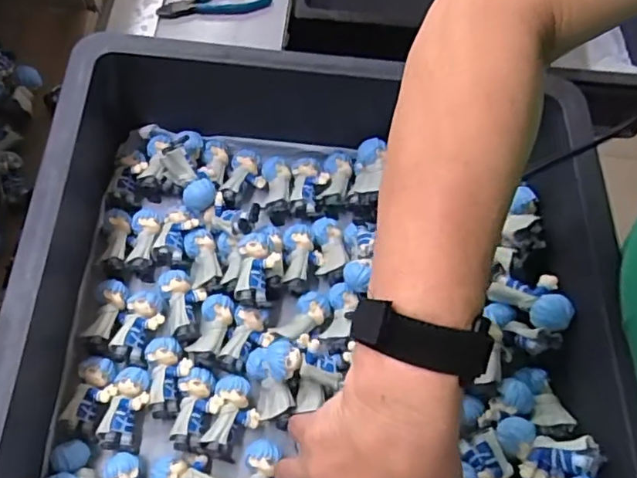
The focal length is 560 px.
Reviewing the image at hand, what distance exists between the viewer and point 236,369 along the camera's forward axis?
428 millimetres

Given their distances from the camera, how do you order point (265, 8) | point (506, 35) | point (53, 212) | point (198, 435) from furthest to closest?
point (265, 8), point (198, 435), point (53, 212), point (506, 35)

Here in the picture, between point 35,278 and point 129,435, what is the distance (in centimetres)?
13.9

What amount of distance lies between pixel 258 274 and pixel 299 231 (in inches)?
2.46

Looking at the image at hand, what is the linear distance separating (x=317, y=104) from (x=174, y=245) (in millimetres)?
180

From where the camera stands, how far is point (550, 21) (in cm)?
26.9

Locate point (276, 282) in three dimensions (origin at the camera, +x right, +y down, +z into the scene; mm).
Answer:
(-37, 36, 457)

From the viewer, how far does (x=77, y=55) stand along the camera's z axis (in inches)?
16.25

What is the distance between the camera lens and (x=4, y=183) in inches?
17.99

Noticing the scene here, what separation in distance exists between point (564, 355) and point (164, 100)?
0.378 meters

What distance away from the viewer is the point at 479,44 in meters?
0.275

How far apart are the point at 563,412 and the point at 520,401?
0.087 ft

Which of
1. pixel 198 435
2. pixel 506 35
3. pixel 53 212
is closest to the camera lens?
pixel 506 35

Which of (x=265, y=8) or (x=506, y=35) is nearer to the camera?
(x=506, y=35)

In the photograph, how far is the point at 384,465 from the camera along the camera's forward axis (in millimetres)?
280

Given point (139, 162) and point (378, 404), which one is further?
point (139, 162)

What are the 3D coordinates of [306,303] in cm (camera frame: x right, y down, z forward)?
(-1.2, 5.3, 45.9)

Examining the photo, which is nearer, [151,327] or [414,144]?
[414,144]

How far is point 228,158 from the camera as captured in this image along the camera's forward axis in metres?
0.512

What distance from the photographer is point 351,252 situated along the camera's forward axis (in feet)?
1.632

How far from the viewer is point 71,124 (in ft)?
1.275

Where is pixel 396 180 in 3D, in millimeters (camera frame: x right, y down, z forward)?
(38, -30, 297)

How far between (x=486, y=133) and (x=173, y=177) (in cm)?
29.4
